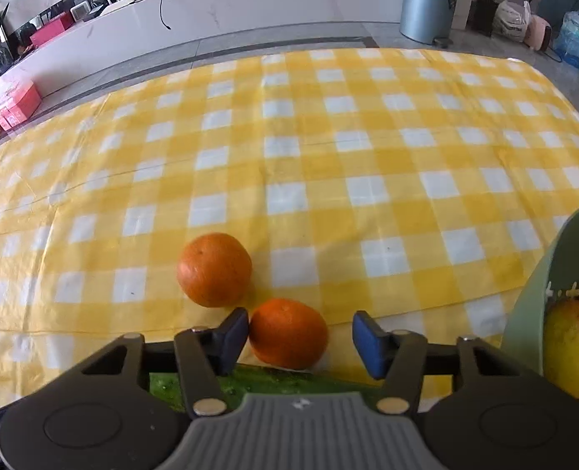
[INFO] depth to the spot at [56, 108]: 1168 millimetres.
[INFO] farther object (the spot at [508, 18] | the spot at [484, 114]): The spot at [508, 18].
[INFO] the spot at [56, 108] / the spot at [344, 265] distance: 1703 millimetres.
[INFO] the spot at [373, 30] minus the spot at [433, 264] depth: 997 millimetres.
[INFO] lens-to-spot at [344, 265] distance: 201 millimetres.
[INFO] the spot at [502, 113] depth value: 273 millimetres.
